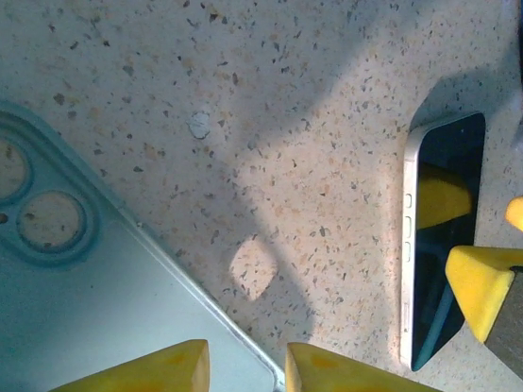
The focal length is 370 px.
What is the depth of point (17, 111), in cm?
8.3
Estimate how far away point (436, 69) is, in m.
0.19
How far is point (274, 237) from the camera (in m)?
0.14
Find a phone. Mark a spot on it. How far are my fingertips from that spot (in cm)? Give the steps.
Where the fingertips would meet: pixel (246, 361), depth ~ 9.3 cm
Phone: pixel (444, 150), depth ~ 18.8 cm
Forward = object depth - fingertip depth = 18.8 - 9.3 = 9.5 cm
Right of the fingertips ~ 10.3 cm
Down from the fingertips ~ -7.3 cm
Distance = sqrt(forward**2 + right**2 + down**2) = sqrt(9.5**2 + 10.3**2 + (-7.3)**2) = 15.8 cm
